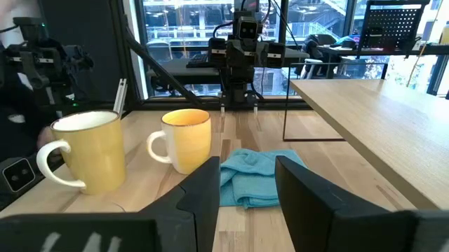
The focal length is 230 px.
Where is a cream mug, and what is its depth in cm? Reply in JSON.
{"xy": [186, 132], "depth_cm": 37.0}
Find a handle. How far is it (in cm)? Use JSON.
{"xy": [59, 143], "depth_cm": 31.1}
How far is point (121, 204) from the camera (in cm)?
34.9
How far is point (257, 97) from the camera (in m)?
0.797
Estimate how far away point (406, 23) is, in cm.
200.0
